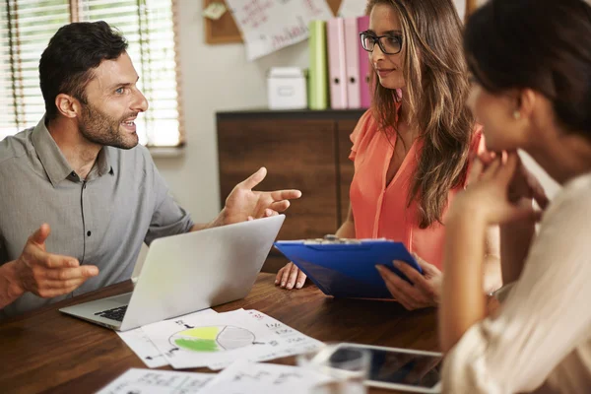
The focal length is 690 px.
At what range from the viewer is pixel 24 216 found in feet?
6.06

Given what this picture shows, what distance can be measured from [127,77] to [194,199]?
74.2 inches

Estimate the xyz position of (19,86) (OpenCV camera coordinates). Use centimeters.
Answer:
(-175, -70, 437)

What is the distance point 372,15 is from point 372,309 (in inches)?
33.4

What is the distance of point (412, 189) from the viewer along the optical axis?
1.84 meters

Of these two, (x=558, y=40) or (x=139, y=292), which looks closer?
(x=558, y=40)

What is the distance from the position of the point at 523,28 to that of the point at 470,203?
10.5 inches

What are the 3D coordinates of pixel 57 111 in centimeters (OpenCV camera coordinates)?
(-69, -25, 199)

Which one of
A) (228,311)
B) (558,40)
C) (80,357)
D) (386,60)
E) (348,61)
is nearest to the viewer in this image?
(558,40)

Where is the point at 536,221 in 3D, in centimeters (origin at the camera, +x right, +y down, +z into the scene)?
(41, 4, 118)

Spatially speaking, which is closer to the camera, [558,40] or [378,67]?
[558,40]

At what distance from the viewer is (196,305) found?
1444mm

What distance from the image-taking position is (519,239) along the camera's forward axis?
4.09 feet

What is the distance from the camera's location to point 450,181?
178 centimetres

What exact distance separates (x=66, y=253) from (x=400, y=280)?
1003 millimetres

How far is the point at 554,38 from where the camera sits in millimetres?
922

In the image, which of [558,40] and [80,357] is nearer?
[558,40]

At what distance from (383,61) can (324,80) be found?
125cm

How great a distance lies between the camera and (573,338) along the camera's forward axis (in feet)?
2.99

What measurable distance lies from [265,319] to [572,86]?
0.75 m

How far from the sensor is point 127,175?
6.78 ft

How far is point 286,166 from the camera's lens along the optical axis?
10.3 feet

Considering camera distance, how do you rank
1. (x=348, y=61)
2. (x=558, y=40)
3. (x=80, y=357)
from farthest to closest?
(x=348, y=61) > (x=80, y=357) > (x=558, y=40)
